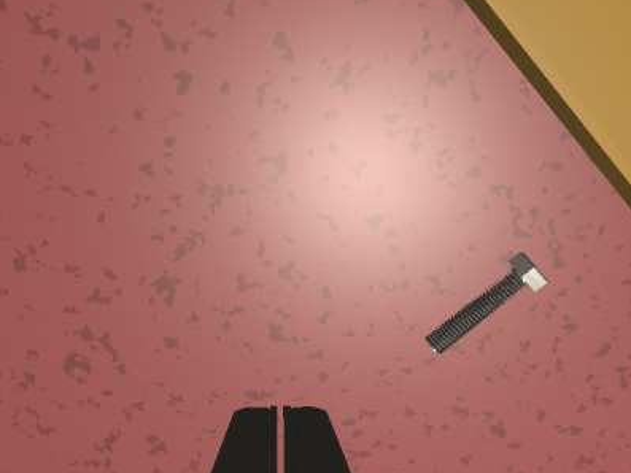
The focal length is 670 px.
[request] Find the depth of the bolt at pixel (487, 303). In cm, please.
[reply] ~21.9 cm
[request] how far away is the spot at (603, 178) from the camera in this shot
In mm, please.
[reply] ~216 mm
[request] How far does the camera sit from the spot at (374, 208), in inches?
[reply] ~8.4 in
